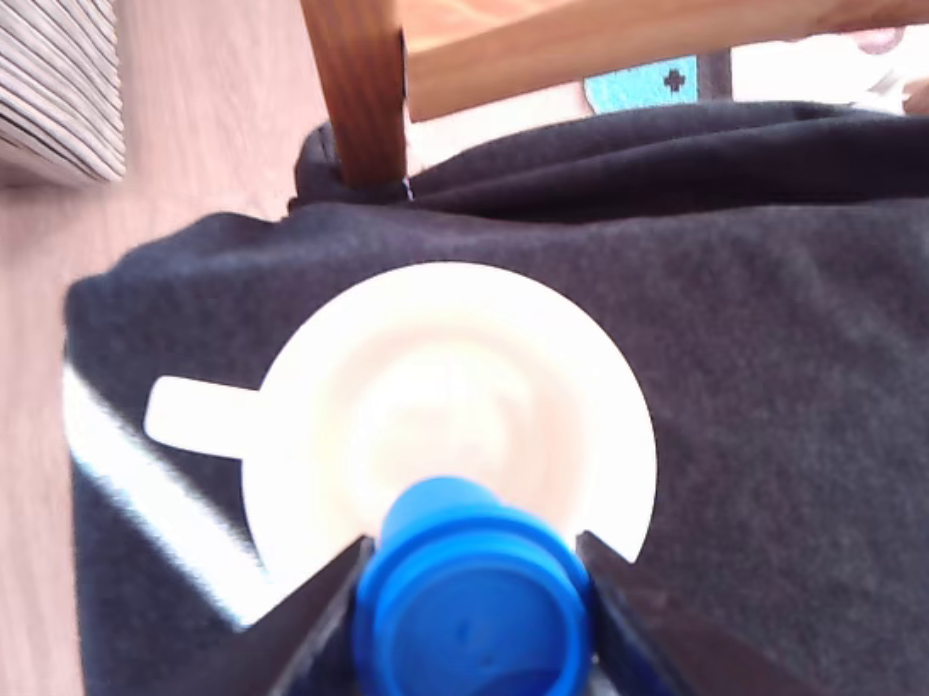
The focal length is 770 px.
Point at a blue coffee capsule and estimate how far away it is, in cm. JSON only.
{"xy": [474, 622], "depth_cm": 9.7}
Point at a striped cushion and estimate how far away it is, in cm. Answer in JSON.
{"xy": [4, 58], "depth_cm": 57.8}
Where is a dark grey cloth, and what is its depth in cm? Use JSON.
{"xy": [776, 347], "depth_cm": 23.5}
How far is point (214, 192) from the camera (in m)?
0.794
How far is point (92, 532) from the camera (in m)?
0.229
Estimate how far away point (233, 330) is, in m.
0.233
